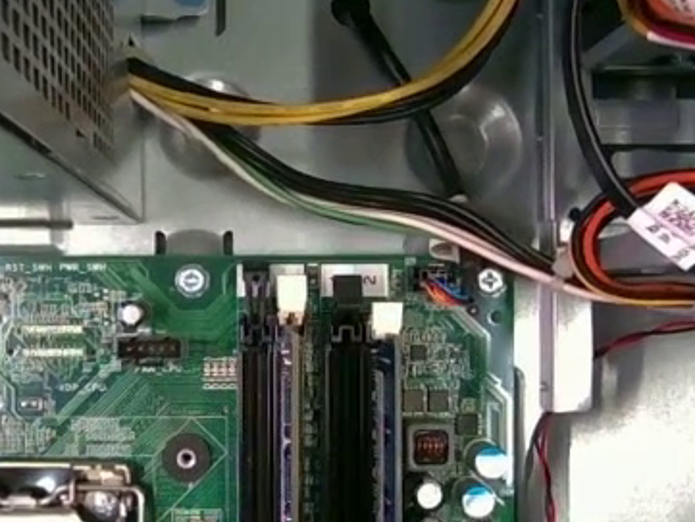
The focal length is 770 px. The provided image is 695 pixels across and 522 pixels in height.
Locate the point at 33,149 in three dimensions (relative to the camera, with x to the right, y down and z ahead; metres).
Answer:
(-0.042, -0.015, 0.098)

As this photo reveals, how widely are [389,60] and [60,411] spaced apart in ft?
0.39

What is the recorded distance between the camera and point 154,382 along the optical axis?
0.591ft

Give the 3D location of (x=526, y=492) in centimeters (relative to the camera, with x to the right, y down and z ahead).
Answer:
(4.5, 5.9, 19.9)

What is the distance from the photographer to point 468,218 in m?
0.19

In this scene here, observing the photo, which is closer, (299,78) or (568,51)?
(568,51)

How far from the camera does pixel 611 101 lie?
204 mm

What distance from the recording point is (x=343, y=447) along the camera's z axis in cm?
17.3

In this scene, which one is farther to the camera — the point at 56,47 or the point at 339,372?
the point at 339,372

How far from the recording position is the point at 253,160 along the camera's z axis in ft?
0.59

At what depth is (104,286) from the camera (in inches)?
7.11

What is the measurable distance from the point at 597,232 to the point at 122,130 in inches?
4.08

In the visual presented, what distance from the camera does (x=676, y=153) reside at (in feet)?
0.67

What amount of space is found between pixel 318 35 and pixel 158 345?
8.9 cm

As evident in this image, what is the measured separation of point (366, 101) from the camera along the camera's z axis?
16.2 centimetres

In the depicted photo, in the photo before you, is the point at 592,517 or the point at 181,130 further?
the point at 592,517

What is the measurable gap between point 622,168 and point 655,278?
0.04m
